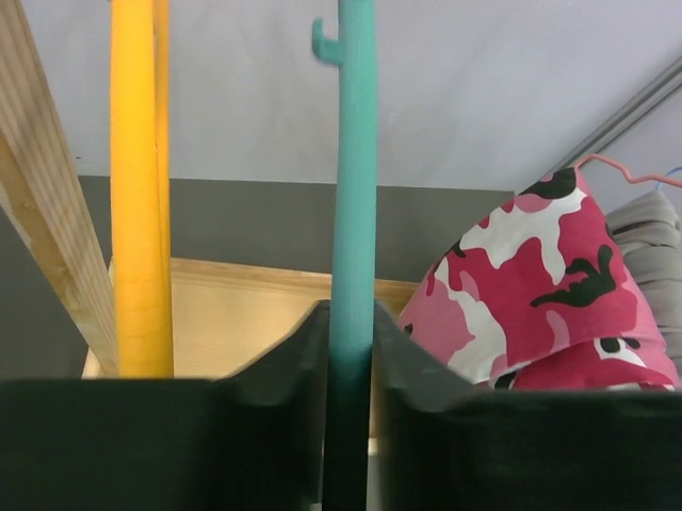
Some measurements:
Quick one: depth of the grey garment at column 645, row 226 in centimeters? Tell me briefly.
Answer: Roughly 40.6 cm.
what sideways move puts the gripper in line with the grey garment at column 645, row 226 in centimeters? Tell me briefly.
Answer: 29.2 cm right, roughly.
How far must the arm move sideways so the gripper is aligned with the pink patterned garment at column 534, row 303 in centimeters? Answer in a sentence.
Answer: It comes to 17.0 cm right.
Need depth of the pink patterned garment at column 534, row 303 from the camera. (in centimeters) Tell me briefly.
Answer: Maybe 38.0 cm.
